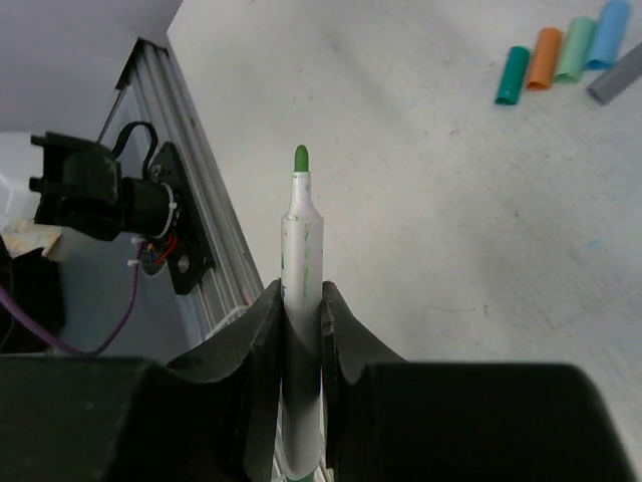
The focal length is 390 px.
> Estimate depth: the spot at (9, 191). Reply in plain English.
The depth of the spot at (9, 191) is 32.3 centimetres.
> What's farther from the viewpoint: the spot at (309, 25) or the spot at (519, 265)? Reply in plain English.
As for the spot at (309, 25) and the spot at (519, 265), the farther away is the spot at (309, 25).
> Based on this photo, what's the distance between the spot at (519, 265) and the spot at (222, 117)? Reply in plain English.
Straight-line distance, the spot at (519, 265) to the spot at (222, 117): 34.8 centimetres.
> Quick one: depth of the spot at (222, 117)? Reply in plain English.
Along the camera's viewing axis, the spot at (222, 117) is 43.7 centimetres out.
